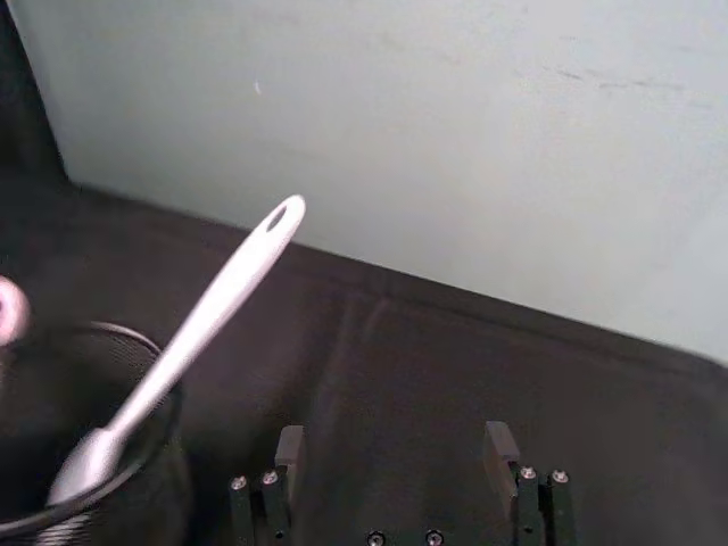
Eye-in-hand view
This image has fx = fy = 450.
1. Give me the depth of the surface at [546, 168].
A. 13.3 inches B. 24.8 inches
B.
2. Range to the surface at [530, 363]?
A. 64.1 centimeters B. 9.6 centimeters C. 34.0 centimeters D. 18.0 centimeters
C.
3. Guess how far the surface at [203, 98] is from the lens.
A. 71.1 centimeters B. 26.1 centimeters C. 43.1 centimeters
A.
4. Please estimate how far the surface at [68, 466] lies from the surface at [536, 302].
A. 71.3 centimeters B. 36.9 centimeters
A.
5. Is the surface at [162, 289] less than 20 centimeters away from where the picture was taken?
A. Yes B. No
B.
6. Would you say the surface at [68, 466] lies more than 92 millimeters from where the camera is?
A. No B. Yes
B.
